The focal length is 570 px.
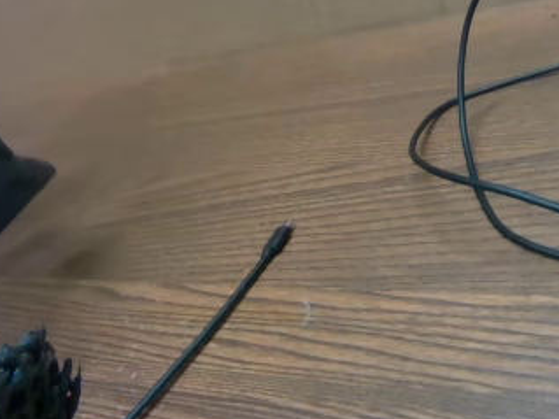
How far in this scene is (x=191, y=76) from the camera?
27.59 inches

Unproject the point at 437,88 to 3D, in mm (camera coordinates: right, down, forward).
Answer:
(132, -101, 458)

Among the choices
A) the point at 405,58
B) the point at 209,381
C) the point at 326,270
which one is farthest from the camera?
the point at 405,58

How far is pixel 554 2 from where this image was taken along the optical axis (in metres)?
0.498

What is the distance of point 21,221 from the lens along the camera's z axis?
0.563m

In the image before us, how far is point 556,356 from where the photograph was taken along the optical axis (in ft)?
0.798

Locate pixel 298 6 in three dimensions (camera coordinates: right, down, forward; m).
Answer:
(0.023, -0.233, 0.641)

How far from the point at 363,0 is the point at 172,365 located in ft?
1.439

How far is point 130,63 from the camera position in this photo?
0.809 metres

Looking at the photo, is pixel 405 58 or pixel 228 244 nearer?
pixel 228 244

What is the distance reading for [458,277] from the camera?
299 millimetres

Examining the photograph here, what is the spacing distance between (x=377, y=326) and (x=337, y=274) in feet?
0.166

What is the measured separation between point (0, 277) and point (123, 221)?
10.5cm

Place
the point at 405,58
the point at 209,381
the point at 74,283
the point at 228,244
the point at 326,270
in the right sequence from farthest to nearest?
the point at 405,58 → the point at 74,283 → the point at 228,244 → the point at 326,270 → the point at 209,381

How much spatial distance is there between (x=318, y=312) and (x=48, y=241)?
286mm

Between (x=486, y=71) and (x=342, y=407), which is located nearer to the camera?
(x=342, y=407)

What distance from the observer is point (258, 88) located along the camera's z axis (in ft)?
1.958

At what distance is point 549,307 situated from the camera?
0.864ft

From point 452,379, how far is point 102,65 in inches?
28.36

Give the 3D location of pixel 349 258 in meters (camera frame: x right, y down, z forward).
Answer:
(0.043, 0.029, 0.346)

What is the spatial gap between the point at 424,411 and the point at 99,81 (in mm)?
706

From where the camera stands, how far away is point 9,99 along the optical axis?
36.41 inches

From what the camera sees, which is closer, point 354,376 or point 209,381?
point 354,376
